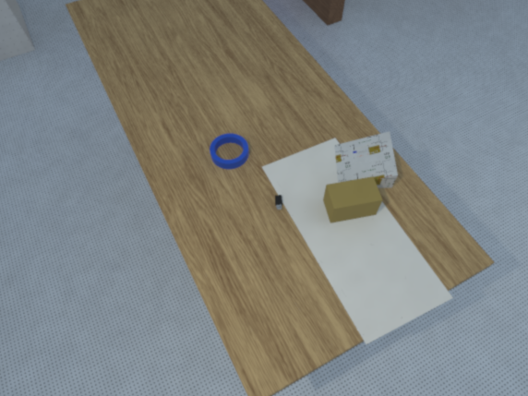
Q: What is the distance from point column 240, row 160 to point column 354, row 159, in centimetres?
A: about 29.4 cm
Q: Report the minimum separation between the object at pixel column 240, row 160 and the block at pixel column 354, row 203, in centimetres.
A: about 22.8 cm
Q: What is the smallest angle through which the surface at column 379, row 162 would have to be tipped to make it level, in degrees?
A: about 23 deg
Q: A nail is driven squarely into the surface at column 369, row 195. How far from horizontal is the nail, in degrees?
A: about 90 deg
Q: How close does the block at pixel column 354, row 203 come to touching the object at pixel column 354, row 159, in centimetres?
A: about 1.2 cm
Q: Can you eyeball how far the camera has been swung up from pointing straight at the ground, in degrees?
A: about 32 deg
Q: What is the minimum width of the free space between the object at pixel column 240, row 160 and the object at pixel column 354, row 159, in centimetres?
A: about 22.9 cm
